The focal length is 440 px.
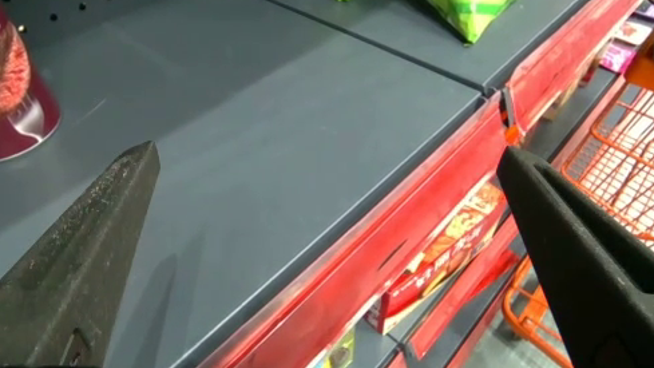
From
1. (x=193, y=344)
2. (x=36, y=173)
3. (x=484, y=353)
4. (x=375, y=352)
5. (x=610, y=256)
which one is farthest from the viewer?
(x=484, y=353)

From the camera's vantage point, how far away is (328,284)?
0.651 feet

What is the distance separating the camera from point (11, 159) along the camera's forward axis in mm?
230

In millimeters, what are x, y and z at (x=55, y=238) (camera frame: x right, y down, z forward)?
(-54, 11, 82)

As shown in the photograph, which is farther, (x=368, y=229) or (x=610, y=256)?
(x=368, y=229)

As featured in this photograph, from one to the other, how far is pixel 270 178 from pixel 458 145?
108 mm

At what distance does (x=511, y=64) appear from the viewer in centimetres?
30.8

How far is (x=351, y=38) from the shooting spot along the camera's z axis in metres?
0.322

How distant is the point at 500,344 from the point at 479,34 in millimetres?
924

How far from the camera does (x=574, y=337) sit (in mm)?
94

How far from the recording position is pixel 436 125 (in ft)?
0.855

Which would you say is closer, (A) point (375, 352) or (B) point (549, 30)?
(B) point (549, 30)

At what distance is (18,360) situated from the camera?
0.060 meters

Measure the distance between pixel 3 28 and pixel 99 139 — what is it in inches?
2.82

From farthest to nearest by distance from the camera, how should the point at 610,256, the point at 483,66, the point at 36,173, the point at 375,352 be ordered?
the point at 375,352
the point at 483,66
the point at 36,173
the point at 610,256

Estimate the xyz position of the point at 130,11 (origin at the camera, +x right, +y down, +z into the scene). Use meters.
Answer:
(-0.158, -0.138, 0.338)

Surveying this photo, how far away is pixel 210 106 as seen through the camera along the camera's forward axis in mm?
264

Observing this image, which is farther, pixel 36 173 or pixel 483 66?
pixel 483 66

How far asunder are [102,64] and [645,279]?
31.3 cm

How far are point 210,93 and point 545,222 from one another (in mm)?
219

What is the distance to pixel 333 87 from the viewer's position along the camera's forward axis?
281mm

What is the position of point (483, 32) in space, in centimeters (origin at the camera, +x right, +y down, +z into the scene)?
(11.5, -11.2, 33.4)

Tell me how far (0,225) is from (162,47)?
0.533 ft
